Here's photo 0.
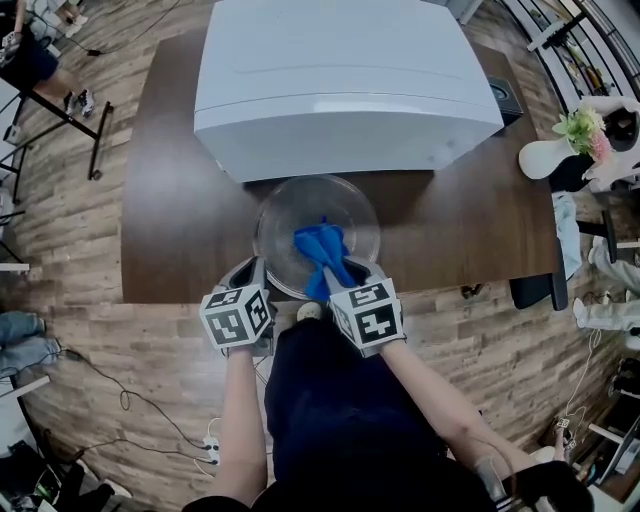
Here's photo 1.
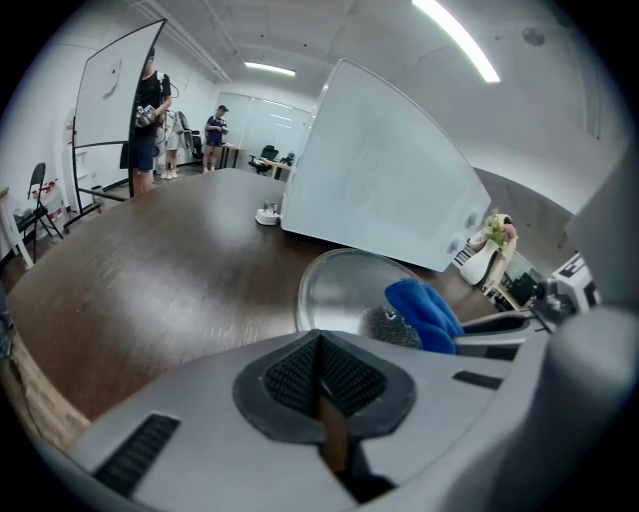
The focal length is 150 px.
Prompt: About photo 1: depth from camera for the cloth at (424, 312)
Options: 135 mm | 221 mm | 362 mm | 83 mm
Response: 135 mm

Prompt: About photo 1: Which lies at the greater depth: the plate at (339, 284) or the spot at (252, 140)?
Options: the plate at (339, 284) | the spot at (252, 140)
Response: the spot at (252, 140)

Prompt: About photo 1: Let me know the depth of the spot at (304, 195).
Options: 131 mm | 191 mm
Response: 191 mm

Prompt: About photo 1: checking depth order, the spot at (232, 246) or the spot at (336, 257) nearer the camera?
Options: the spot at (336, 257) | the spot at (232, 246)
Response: the spot at (232, 246)

